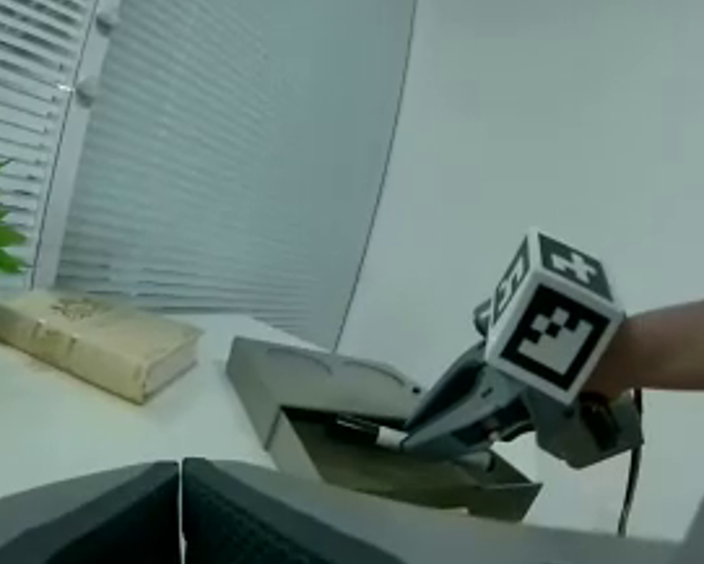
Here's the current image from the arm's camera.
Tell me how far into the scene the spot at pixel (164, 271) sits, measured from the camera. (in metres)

~0.635 metres

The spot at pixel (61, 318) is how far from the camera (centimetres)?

~32.8 centimetres

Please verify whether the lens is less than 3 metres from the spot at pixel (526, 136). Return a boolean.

true

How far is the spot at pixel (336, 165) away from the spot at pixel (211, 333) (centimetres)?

~65.7 centimetres

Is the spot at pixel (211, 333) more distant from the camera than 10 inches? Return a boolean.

true

